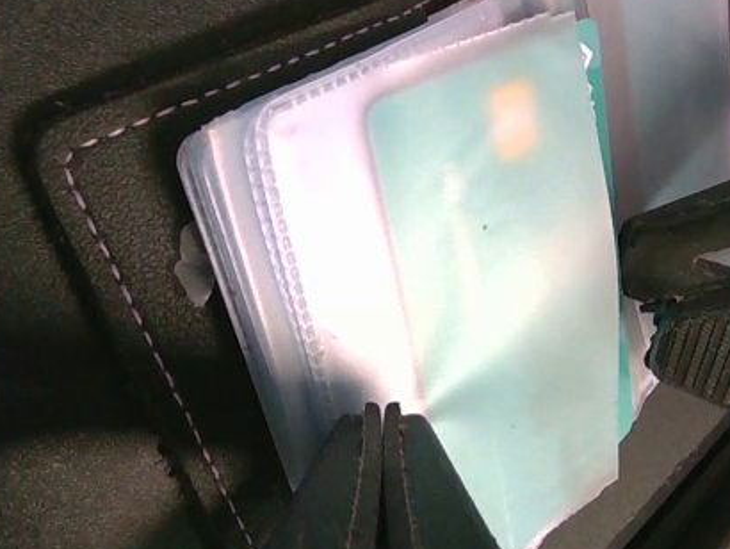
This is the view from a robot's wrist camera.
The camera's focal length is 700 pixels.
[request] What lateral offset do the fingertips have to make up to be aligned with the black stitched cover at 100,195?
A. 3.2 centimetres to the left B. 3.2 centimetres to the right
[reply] A
